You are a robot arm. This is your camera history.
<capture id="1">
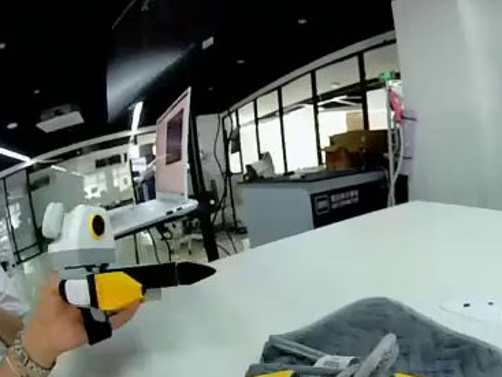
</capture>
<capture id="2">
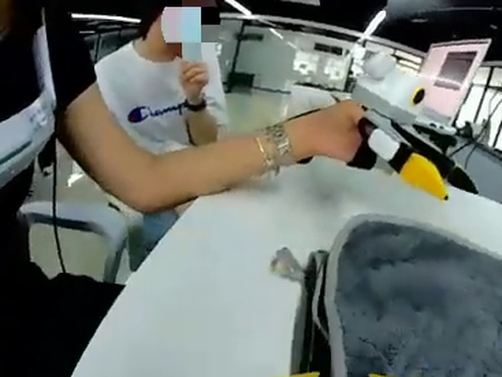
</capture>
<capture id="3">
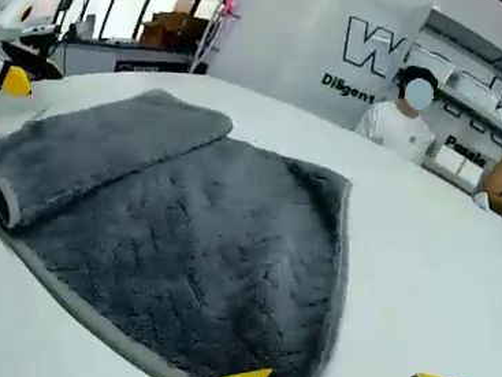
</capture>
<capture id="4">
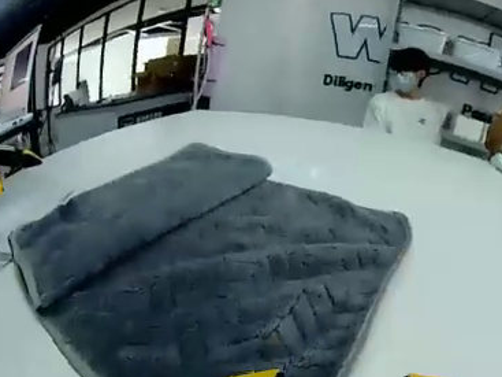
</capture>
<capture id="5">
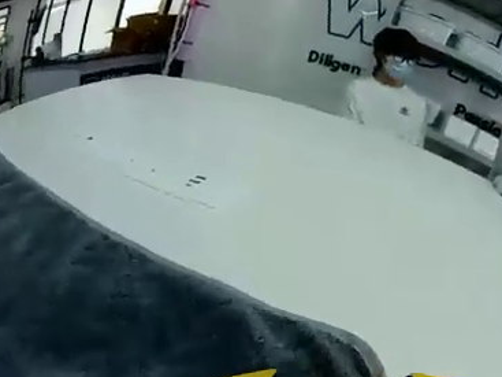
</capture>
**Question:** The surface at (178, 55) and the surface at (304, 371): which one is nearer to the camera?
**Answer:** surface at (304, 371)

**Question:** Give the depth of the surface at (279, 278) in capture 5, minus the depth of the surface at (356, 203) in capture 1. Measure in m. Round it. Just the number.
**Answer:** -2.2

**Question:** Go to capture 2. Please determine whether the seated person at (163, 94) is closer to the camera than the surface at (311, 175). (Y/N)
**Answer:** N

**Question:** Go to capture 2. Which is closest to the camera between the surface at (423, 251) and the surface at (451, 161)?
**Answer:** surface at (423, 251)

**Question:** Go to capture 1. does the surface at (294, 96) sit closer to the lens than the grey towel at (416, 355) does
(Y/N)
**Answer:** N

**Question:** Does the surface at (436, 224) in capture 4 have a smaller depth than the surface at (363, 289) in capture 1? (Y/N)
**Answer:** Y

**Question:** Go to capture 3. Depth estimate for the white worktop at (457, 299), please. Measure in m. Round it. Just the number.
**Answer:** 0.2

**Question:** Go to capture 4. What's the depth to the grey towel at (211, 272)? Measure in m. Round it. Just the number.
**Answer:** 0.2

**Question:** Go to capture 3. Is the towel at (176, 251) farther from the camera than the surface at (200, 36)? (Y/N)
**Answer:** N

